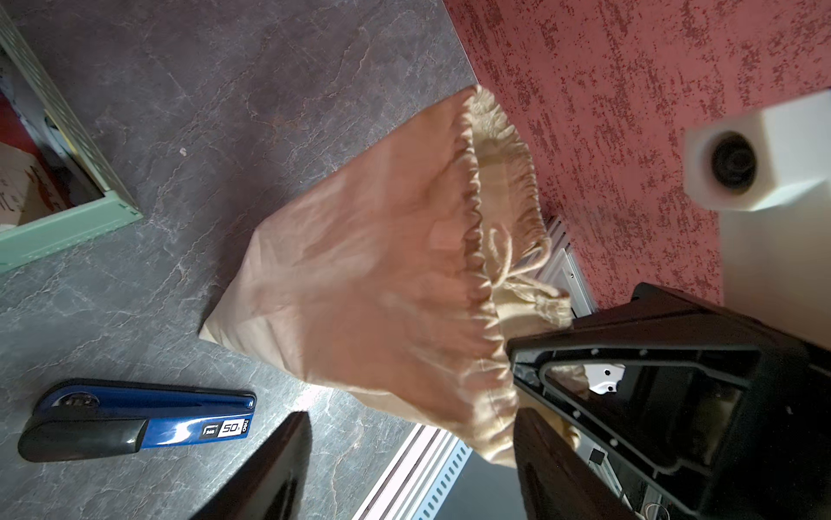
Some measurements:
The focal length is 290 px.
For alignment with the drawstring at (502, 251), would you move the gripper left or right?
A: left
B: right
-> B
How much higher or lower than the tool line is the drawstring at (502, 251), as seen by the wrist camera?
A: up: 36 mm
B: down: 36 mm
-> A
How far must you still advance to be level with the drawstring at (502, 251)?
A: 45 mm
B: 24 mm
-> A
